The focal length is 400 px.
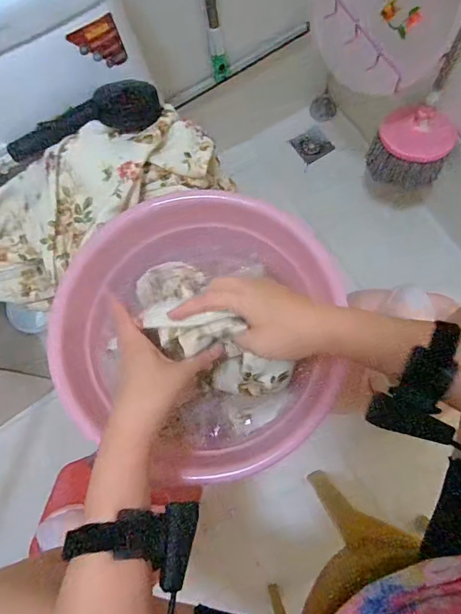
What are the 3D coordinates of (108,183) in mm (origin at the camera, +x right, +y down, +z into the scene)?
(-161, -165, 566)

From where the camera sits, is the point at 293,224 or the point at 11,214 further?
the point at 11,214

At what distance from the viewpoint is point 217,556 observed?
103.5 centimetres

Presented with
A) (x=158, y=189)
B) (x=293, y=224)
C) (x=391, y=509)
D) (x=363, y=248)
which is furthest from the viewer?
(x=363, y=248)

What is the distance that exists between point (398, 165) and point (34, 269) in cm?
80.8

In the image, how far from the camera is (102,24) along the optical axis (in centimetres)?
54.3

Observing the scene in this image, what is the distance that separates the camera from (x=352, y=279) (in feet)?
4.354

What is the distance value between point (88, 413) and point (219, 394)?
0.546ft

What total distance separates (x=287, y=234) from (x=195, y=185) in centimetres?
17.5

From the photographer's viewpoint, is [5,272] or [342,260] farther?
[342,260]

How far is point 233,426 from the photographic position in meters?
0.537

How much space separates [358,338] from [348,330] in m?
0.012

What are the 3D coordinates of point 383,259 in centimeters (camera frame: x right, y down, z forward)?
(48.6, -14.8, 124.1)

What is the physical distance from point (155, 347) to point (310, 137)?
106.5 cm

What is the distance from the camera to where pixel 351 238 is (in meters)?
1.285

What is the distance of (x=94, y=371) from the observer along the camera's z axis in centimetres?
56.2

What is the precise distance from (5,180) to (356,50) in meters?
0.788

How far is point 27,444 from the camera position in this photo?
3.498 feet

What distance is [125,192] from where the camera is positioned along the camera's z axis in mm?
556

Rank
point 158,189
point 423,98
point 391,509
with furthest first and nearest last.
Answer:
point 391,509, point 423,98, point 158,189

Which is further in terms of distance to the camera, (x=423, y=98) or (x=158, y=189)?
(x=423, y=98)

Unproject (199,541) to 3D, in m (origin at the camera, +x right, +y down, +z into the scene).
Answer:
(-0.076, 0.617, 1.056)

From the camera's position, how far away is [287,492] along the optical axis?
3.390 ft
